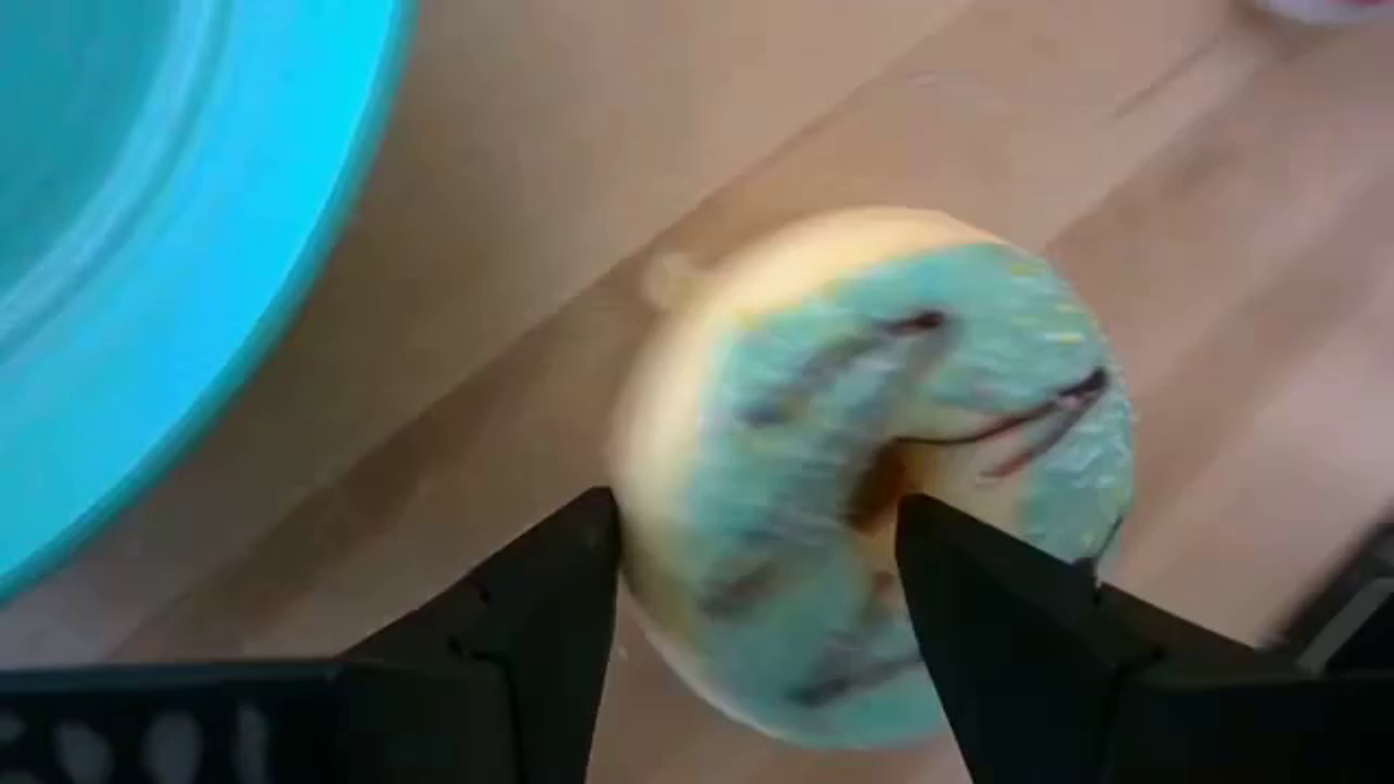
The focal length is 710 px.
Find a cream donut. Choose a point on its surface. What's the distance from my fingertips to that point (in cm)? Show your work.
Where the fingertips would meet: at (768, 522), depth: about 11.0 cm
Cream donut: at (878, 366), depth: about 9.8 cm
Forward = object depth - fingertip depth = 9.8 - 11.0 = -1.2 cm
Right of the fingertips: about 1.4 cm
Down from the fingertips: about -2.4 cm
Straight-line distance = sqrt(forward^2 + right^2 + down^2) = sqrt((-1.2)^2 + 1.4^2 + (-2.4)^2) = 3.0 cm
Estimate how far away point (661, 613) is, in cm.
10.1
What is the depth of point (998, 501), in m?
0.108
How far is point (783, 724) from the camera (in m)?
0.107
